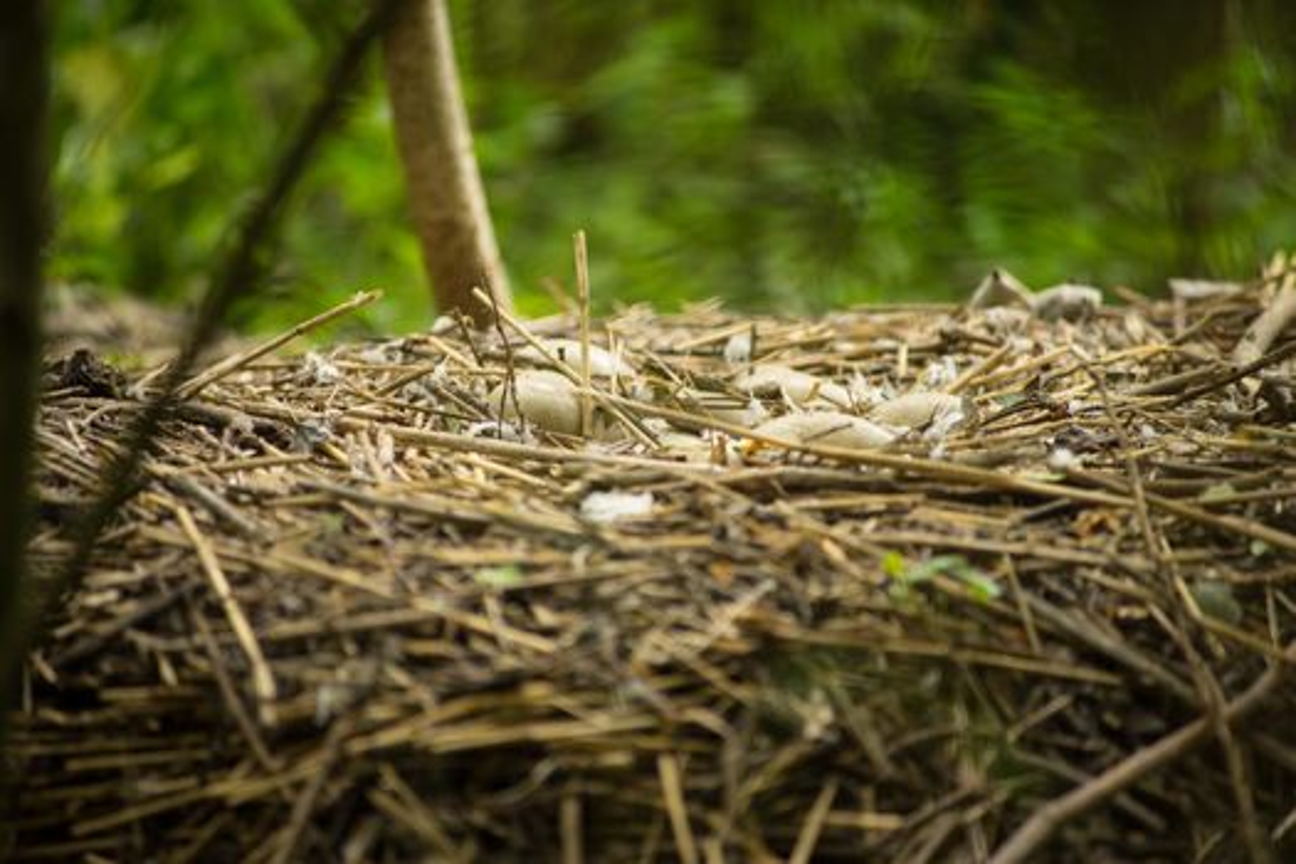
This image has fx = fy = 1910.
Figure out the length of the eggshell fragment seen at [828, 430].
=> approximately 0.09 metres
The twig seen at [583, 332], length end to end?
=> approximately 0.15 metres
